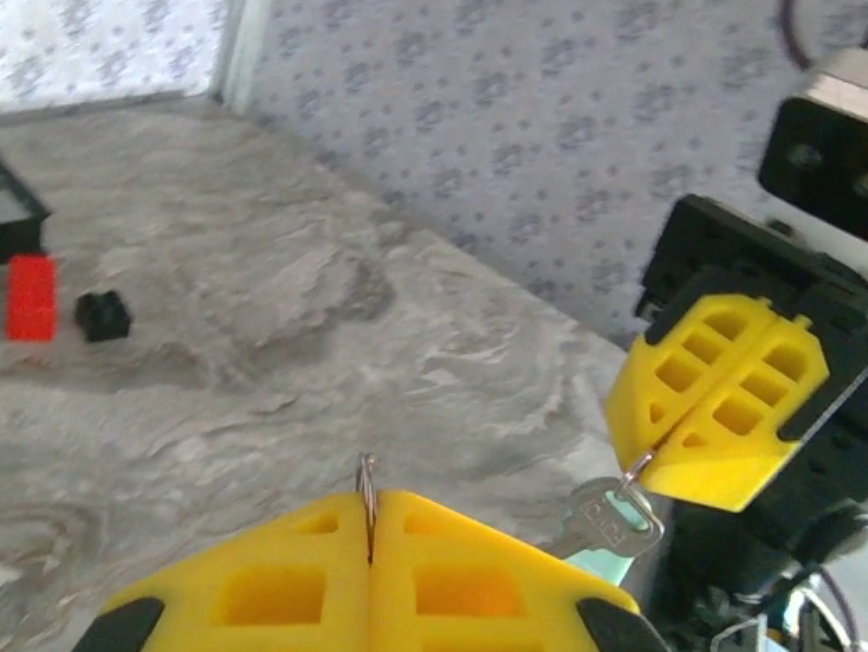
fingertips to the key at x=615, y=518 (cm)	13.1
